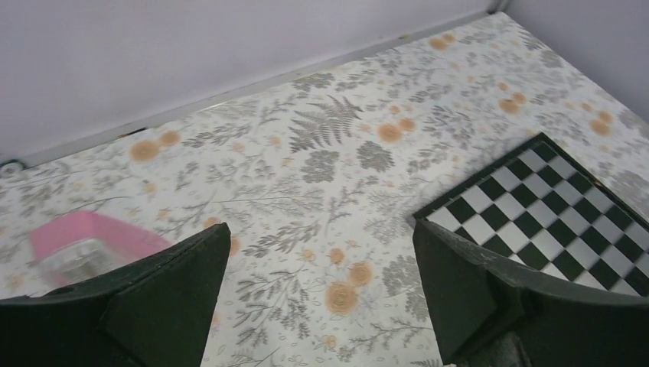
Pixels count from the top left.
[request] Estimate, in the real 3D scene, the distance from the surface at <148, 143> to the surface at <64, 281>.
[reply] About 12.5 inches.
[request] what is the distance from camera to the surface at <133, 95> minus the distance to the surface at <154, 22>
[reply] About 2.7 inches.
[request] Distance, the surface at <145, 99> to the surface at <154, 22>?
[reply] About 5.0 inches.
[request] is the surface at <64, 281> nearer to camera compared to the surface at <333, 224>
[reply] Yes.
[request] Tell me the distance from the camera to the surface at <148, 143>.
[reply] About 19.5 inches.
